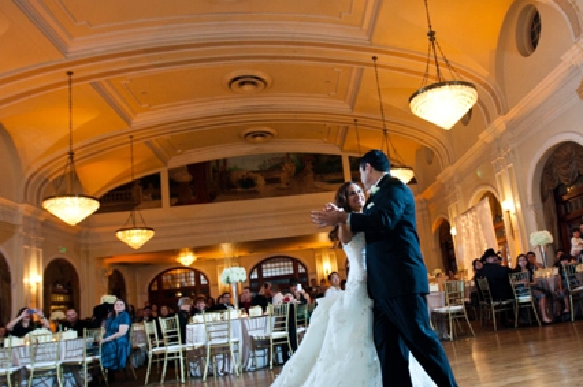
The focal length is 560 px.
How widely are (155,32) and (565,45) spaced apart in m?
6.79

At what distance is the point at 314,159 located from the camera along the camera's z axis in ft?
59.5

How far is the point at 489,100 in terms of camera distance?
451 inches

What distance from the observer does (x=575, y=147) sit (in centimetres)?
910

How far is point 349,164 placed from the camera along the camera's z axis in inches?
714

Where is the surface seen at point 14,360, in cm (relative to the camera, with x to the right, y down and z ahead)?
(-334, 201, 703)

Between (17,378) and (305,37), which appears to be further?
(305,37)

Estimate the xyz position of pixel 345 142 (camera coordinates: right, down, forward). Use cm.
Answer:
(165, -155, 1706)

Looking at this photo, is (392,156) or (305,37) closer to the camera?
(305,37)

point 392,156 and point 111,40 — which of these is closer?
point 111,40

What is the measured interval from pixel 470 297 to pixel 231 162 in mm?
9744

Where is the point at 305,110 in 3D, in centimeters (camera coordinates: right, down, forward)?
(36, -206, 1383)

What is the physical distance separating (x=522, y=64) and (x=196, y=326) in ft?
23.6

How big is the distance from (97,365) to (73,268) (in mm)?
9410

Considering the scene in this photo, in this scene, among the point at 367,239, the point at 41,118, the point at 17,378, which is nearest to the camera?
the point at 367,239

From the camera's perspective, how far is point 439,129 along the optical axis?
1423cm

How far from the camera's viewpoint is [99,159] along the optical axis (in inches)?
624

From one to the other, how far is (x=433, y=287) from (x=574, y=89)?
3.80m

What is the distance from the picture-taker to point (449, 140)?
1453 cm

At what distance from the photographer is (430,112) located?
776cm

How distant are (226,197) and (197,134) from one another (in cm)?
285

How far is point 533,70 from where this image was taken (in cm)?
959

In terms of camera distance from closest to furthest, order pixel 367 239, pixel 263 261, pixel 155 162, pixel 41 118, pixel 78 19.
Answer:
pixel 367 239, pixel 78 19, pixel 41 118, pixel 155 162, pixel 263 261
